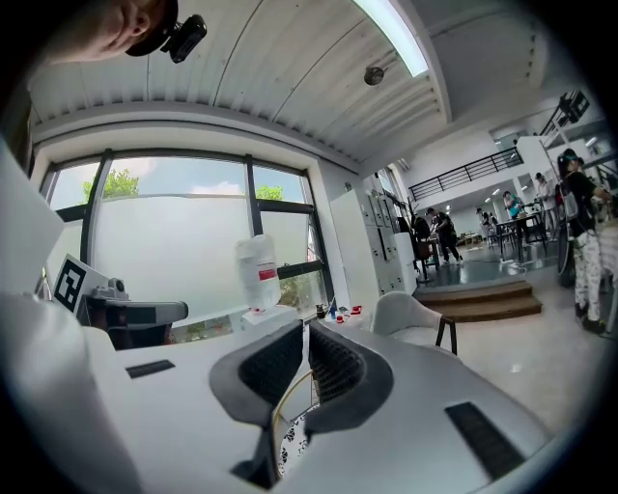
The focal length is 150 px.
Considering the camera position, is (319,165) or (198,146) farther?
(319,165)

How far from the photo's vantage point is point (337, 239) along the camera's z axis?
1.807 meters

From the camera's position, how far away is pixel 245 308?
4.398ft

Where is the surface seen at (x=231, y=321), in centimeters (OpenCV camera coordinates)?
(-73.7, 72.3, 123.3)

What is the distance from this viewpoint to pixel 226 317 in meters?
1.216

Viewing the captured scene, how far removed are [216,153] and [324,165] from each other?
1.486 m

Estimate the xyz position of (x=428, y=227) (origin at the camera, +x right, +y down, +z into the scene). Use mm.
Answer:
(2315, -382, 2333)

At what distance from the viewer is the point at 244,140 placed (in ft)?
4.363

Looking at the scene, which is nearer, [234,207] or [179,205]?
[179,205]

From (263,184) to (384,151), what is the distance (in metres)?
2.172

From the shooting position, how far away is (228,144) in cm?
130.9

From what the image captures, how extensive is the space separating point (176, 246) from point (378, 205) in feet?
7.720

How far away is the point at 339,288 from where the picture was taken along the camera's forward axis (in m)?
1.836

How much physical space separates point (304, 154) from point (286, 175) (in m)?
0.390

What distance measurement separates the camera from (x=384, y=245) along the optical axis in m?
1.683

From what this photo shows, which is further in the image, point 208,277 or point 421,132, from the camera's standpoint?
point 421,132

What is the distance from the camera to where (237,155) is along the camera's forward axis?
1508 millimetres

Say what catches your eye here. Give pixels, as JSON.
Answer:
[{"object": "cushion", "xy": [291, 443]}]
